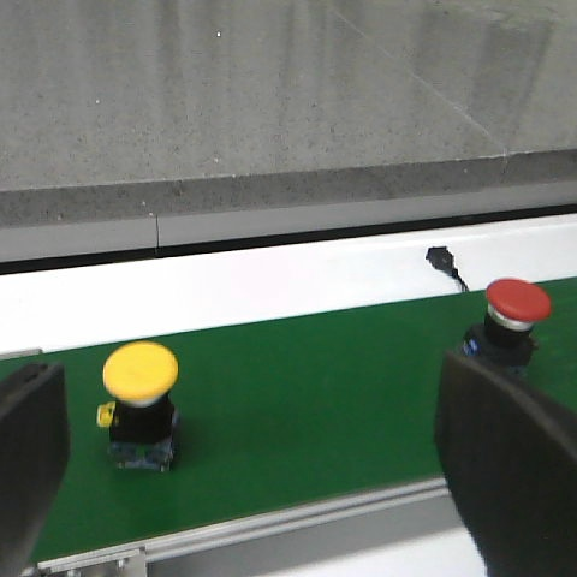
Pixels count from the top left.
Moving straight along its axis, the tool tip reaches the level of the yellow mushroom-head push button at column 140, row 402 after 0.177 m.
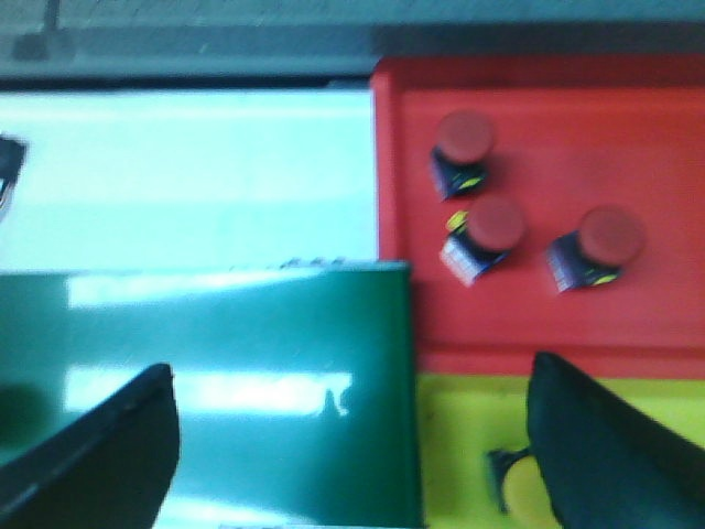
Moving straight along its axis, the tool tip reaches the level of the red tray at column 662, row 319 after 0.237 m.
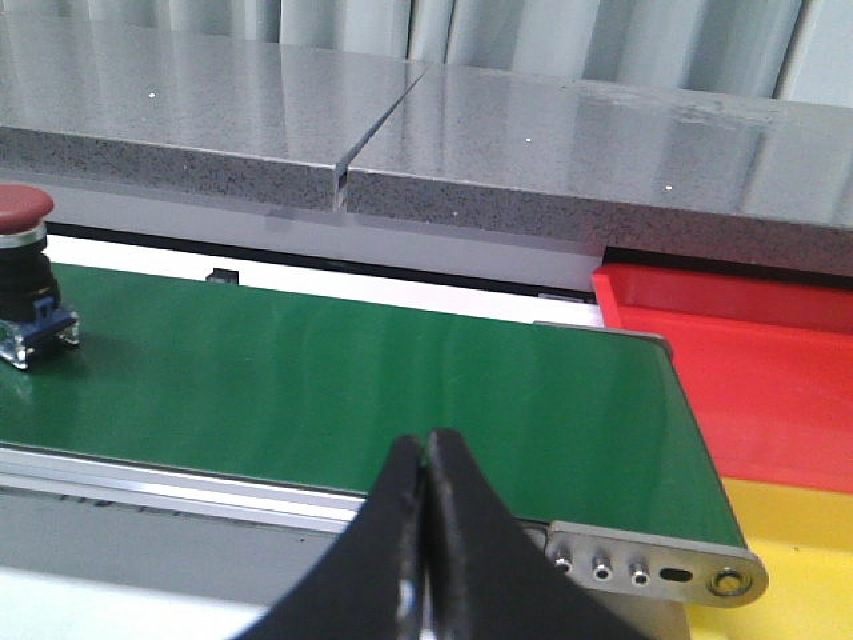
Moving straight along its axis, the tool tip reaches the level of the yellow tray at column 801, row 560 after 0.156 m.
